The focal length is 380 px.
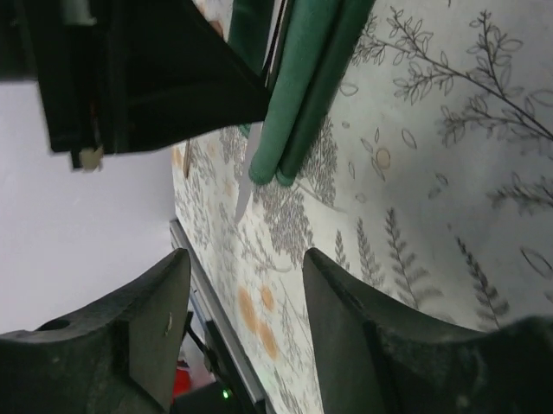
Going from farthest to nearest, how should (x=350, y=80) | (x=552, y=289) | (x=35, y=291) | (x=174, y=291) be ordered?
(x=35, y=291), (x=350, y=80), (x=174, y=291), (x=552, y=289)

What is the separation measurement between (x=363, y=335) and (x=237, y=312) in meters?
0.29

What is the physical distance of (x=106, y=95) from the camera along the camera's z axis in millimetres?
125

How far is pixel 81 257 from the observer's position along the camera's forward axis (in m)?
0.55

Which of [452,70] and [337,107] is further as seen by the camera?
[337,107]

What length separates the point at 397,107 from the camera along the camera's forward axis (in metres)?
0.13

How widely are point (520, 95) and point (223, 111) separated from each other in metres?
0.12

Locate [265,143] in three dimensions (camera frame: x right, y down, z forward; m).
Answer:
(-0.006, -0.029, 0.172)

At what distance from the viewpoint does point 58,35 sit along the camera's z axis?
99mm

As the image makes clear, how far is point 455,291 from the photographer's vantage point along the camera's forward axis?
0.12 m

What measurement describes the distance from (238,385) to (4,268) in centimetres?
38.7

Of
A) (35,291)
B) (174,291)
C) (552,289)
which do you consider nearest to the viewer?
(552,289)

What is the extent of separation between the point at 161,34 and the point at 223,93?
0.128ft

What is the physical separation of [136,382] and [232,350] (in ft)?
1.10

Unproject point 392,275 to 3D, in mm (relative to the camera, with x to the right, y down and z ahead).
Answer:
(44, 26, 147)

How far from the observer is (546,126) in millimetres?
91

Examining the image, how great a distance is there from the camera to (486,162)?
0.10 m

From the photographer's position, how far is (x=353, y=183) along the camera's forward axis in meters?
0.16

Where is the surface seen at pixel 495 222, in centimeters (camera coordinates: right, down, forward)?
(5.9, 0.4, 10.6)

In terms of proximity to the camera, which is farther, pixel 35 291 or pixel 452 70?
pixel 35 291

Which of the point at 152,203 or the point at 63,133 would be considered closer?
the point at 63,133

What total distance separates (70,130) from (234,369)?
0.33m

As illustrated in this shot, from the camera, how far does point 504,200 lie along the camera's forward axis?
10.3cm
